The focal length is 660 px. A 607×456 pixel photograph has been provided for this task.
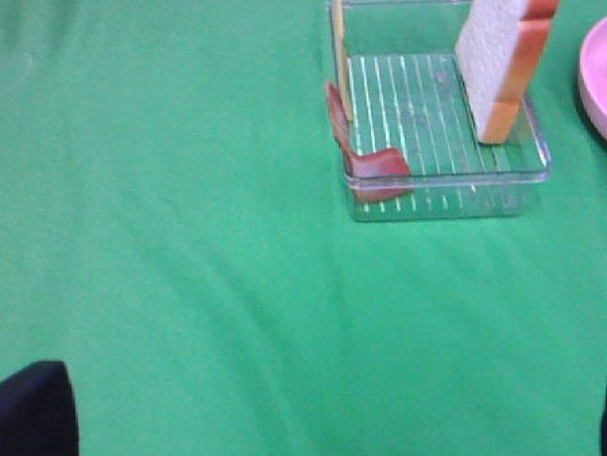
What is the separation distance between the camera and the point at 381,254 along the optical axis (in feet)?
1.444

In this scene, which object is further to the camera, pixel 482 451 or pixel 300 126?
pixel 300 126

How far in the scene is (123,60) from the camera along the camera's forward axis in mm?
562

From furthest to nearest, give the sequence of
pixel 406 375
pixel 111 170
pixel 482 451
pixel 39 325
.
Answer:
1. pixel 111 170
2. pixel 39 325
3. pixel 406 375
4. pixel 482 451

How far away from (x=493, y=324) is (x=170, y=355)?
0.646 feet

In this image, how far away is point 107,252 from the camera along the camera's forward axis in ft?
1.465

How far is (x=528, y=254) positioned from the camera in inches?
17.25

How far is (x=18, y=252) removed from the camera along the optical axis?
1.474 ft

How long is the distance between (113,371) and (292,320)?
108mm

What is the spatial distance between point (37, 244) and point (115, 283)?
0.211 ft

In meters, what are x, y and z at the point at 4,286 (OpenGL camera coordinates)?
(-0.188, -0.037, -0.434)

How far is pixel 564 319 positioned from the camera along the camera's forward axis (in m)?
0.408

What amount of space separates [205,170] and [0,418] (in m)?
0.397

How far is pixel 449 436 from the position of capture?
367 mm

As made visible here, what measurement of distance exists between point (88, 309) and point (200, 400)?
0.096 m

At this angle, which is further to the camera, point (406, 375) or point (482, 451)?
point (406, 375)

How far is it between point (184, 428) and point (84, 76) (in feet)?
1.024

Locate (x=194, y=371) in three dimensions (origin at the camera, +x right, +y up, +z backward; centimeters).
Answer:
(-6.3, -8.4, -39.5)

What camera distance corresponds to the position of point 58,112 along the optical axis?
52.6 cm

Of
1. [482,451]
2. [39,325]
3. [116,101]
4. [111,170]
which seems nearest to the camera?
[482,451]

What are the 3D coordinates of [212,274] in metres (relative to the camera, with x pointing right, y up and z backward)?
(-0.059, -0.030, -0.434)

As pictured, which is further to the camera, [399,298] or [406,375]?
[399,298]

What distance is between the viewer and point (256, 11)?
0.598 metres
